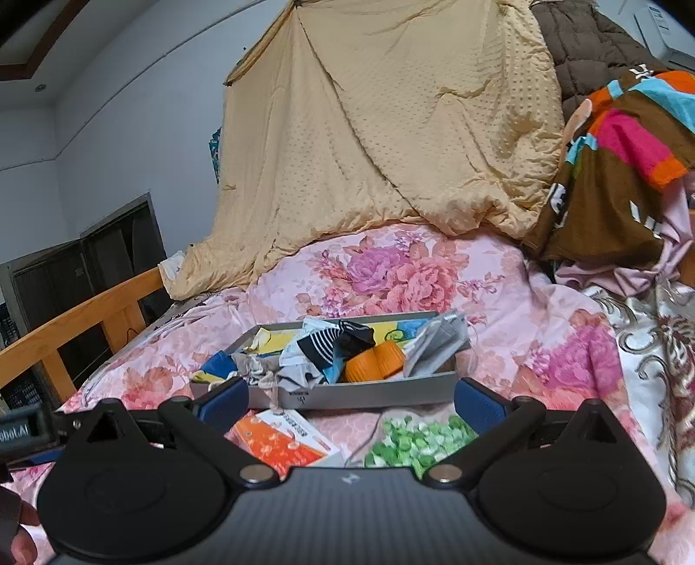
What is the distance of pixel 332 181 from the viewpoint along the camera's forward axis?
2.809ft

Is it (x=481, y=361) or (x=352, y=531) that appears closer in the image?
(x=352, y=531)

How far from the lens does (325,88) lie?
927 millimetres

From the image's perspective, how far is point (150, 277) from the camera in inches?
28.79

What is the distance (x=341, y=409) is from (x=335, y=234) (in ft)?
1.638

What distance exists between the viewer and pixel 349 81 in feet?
2.895

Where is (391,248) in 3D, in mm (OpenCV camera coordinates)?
(88, -118, 704)

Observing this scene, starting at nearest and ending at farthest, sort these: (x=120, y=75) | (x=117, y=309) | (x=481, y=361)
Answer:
(x=481, y=361), (x=117, y=309), (x=120, y=75)

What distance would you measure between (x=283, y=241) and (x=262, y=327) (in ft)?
0.968

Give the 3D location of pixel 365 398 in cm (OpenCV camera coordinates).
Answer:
(1.6, 10.9, 35.6)

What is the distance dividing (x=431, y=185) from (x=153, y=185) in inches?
57.10

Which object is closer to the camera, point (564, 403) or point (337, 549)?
point (337, 549)

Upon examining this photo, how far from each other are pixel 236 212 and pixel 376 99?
2.001 ft

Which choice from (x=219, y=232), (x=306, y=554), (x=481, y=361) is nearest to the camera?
(x=306, y=554)

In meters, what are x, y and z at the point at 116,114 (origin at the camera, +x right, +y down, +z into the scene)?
(-1.400, -1.114, 1.283)

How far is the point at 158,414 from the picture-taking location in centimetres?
7.7

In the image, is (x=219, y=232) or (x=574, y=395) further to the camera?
(x=219, y=232)

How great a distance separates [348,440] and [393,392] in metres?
0.076

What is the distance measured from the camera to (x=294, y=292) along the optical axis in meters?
0.706

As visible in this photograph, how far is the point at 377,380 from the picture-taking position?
1.137 ft

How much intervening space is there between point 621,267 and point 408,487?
1.570 ft

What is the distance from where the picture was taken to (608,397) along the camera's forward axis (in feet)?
0.771

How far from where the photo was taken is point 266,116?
1054mm
